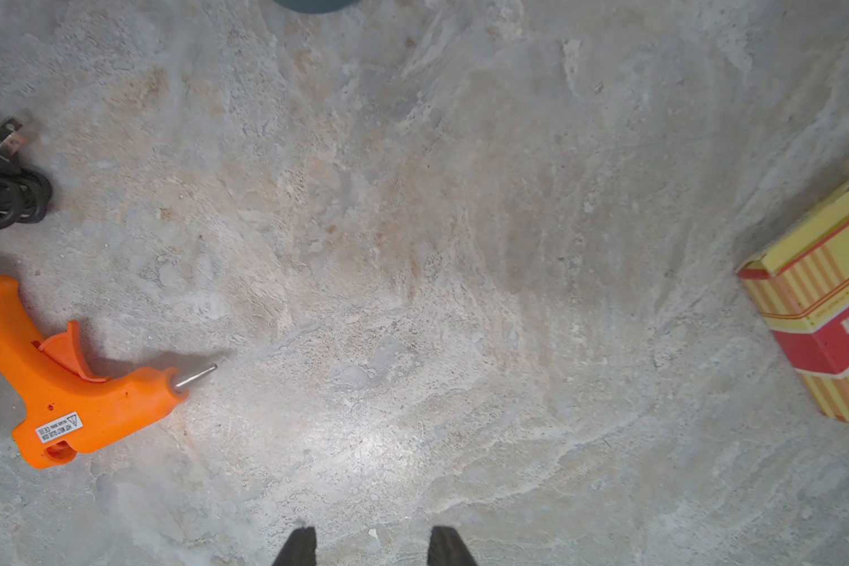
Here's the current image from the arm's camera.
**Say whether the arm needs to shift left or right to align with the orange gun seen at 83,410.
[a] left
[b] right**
[a] left

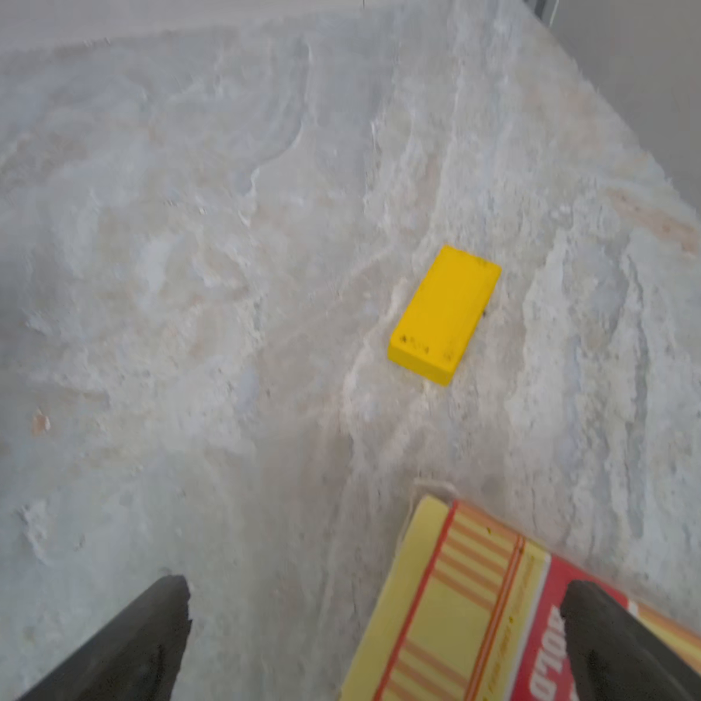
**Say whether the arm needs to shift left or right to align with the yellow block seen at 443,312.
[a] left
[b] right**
[b] right

